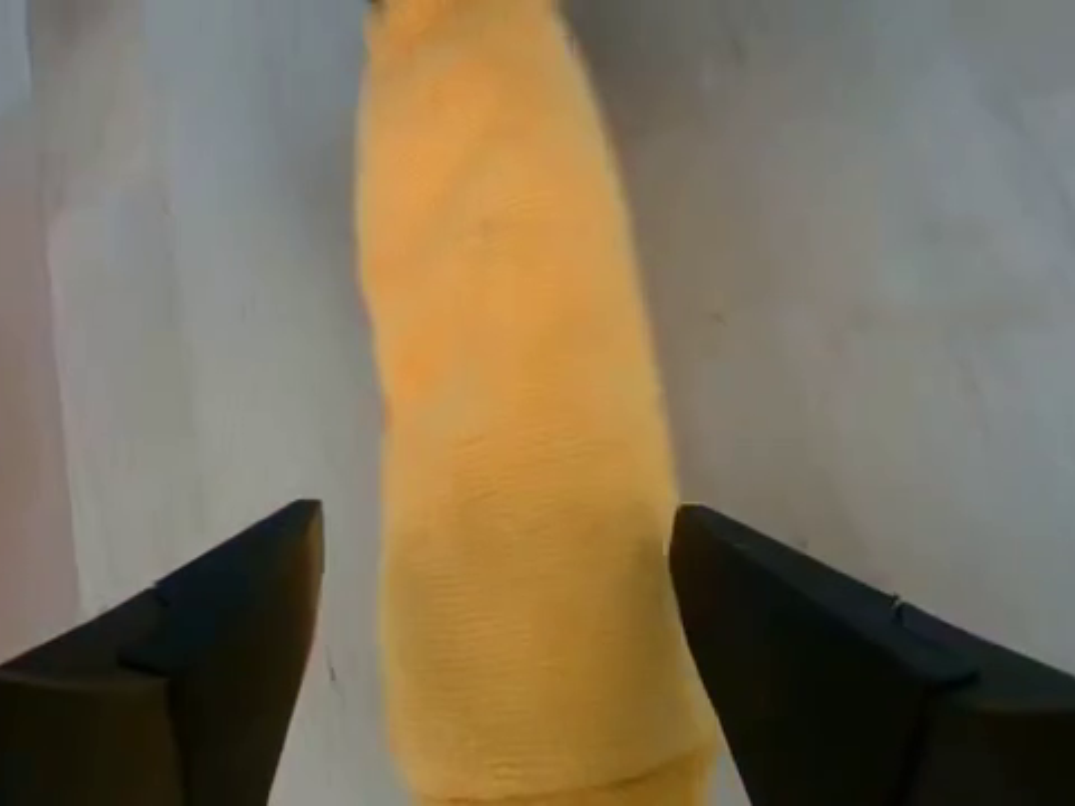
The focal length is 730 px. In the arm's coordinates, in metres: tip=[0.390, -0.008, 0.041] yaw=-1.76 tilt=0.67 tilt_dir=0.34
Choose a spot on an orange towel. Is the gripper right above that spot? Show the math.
Orange towel: at (547, 708)
Spot straight below the gripper: (520, 538)
Offset right in the picture: about 0.004 m
Offset up in the picture: about -0.026 m
Picture right, in the arm's axes = (cos(yaw), sin(yaw)) = (cos(-1.76), sin(-1.76)) = (-0.188, -0.982)
Picture up, in the arm's axes = (-sin(yaw), cos(yaw)) = (0.982, -0.188)
Move = offset right * picture right + offset up * picture up = 0.004 * (-0.188, -0.982) + (-0.026) * (0.982, -0.188) = (-0.026, 0.001) m
Goal = tip + move = (0.390, -0.008) + (-0.026, 0.001) = (0.364, -0.007) m
Length of the move = sqrt((-0.026)^2 + 0.001^2) = 0.026 m
Lined up (within 0.02 m)? 0.026 >= 0.02, so no
